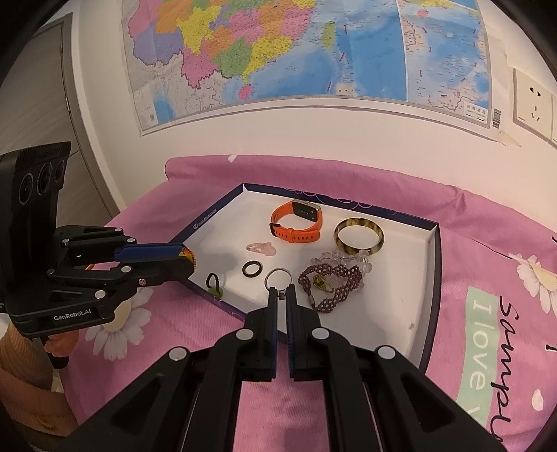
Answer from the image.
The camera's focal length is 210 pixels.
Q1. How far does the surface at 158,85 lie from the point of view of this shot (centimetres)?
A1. Close to 40 cm.

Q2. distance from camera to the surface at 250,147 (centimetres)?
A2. The depth is 40 cm.

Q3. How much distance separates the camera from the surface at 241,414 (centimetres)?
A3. Somewhere near 12 cm.

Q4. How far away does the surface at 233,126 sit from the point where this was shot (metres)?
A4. 0.39 m from the camera.

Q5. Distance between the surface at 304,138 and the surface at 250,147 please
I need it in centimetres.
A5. ~12 cm

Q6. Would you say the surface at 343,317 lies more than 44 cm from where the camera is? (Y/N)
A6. N

